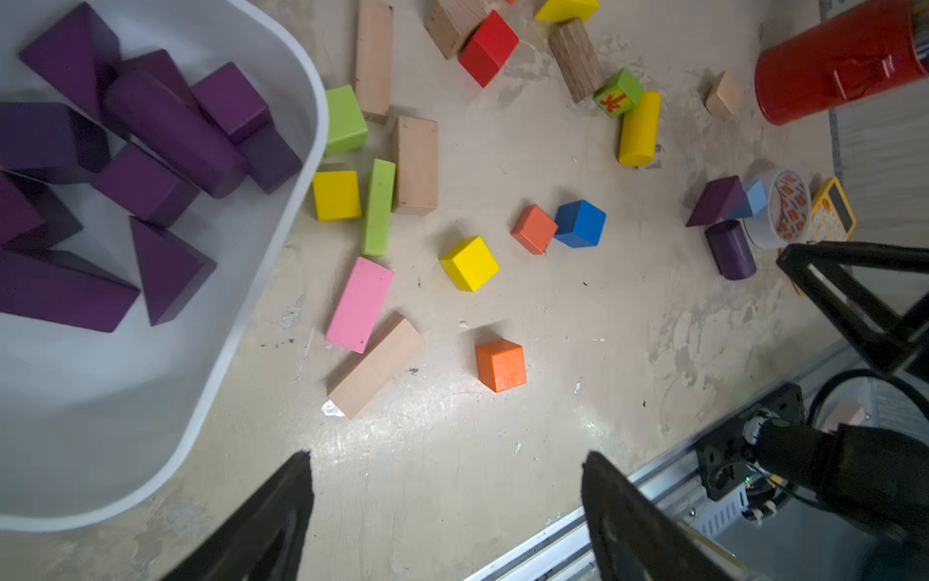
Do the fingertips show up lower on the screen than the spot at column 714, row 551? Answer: Nope
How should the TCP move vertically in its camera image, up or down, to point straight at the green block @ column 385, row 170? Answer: Up
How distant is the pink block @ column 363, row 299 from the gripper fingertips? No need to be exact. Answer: 15 centimetres
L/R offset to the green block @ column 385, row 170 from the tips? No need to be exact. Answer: Left: 4 centimetres
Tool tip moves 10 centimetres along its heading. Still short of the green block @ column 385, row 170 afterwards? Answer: Yep
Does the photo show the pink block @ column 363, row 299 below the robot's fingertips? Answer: Nope
